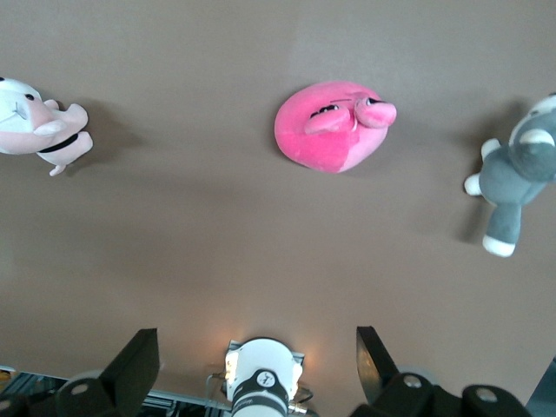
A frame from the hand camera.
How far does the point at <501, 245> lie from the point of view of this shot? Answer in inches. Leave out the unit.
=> 23.7
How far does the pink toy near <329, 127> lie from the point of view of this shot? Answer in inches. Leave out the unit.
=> 17.6
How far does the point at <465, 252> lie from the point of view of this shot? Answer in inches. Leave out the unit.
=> 28.1
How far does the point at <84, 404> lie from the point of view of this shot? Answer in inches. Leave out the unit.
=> 3.8
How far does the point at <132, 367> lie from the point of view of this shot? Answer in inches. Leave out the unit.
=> 4.8
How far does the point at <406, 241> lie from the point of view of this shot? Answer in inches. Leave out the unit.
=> 27.9
